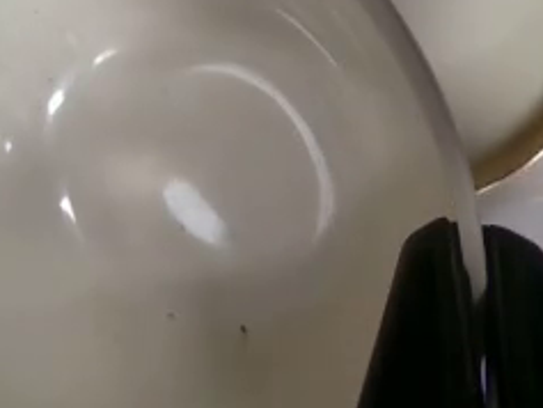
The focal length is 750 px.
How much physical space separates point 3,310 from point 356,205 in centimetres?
9.6

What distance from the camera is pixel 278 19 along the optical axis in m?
0.18

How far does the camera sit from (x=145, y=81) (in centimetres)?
20.4

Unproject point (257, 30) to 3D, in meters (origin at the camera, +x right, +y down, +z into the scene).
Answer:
(-0.002, -0.041, 0.185)

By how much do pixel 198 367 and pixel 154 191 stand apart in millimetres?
49

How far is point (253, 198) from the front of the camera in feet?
0.67

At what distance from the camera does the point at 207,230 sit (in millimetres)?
211

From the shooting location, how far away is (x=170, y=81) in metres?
0.20

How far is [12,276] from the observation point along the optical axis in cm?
21.0

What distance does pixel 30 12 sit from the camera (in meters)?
0.19

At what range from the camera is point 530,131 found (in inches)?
10.08

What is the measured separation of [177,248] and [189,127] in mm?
34

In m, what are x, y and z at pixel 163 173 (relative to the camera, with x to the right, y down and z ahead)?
(-0.027, -0.008, 0.210)

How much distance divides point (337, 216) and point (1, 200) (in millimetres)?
86

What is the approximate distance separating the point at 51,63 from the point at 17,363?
77 mm

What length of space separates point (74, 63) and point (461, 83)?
0.14 m

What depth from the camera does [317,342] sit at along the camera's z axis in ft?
0.64

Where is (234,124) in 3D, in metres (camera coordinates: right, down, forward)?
(-0.008, -0.020, 0.201)
